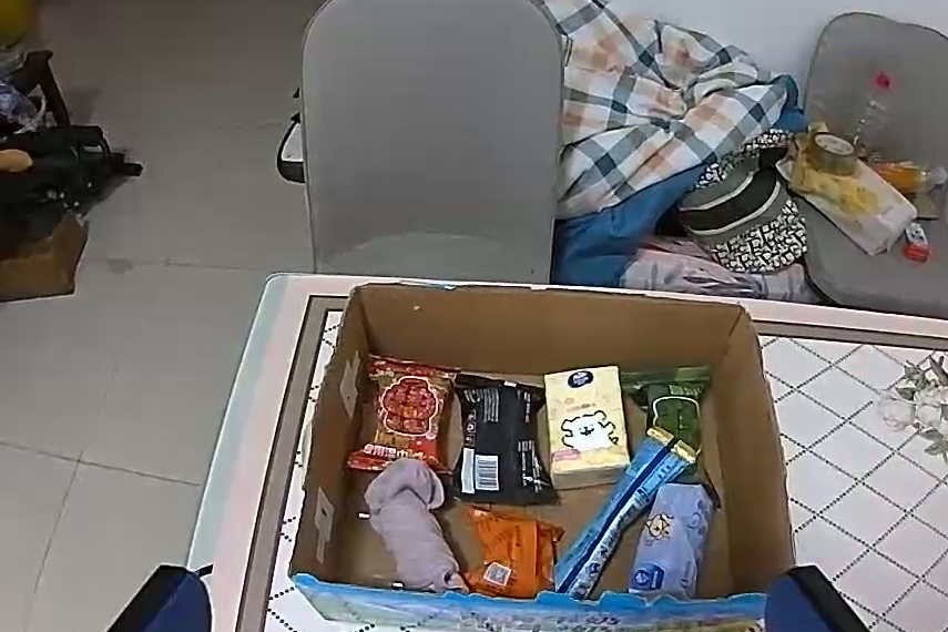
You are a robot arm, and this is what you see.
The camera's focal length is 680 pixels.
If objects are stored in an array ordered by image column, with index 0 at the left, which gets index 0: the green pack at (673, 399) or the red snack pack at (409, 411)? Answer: The red snack pack.
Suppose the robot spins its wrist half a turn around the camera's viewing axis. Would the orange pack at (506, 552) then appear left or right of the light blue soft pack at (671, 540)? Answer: Right.
